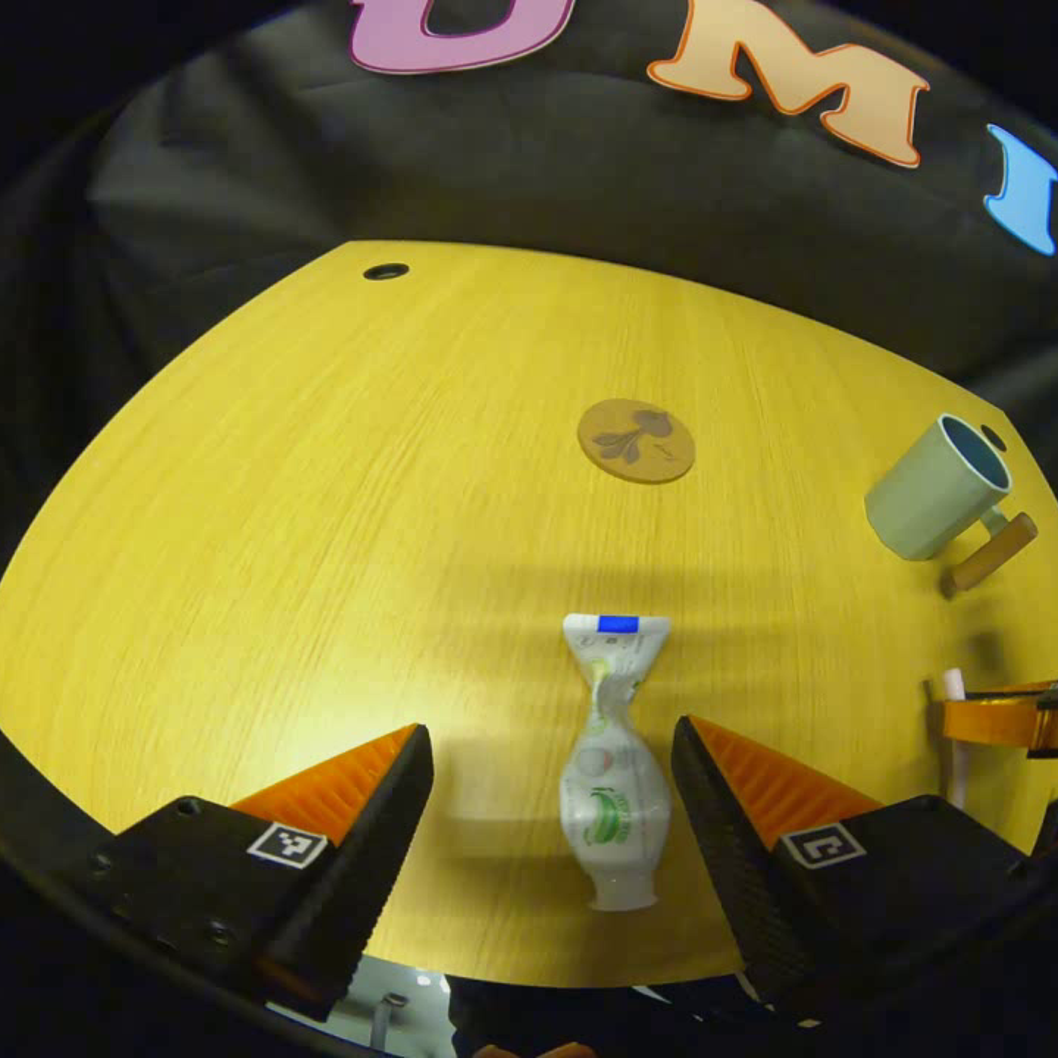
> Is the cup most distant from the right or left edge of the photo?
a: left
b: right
a
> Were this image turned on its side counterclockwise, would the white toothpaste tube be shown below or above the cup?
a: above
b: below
b
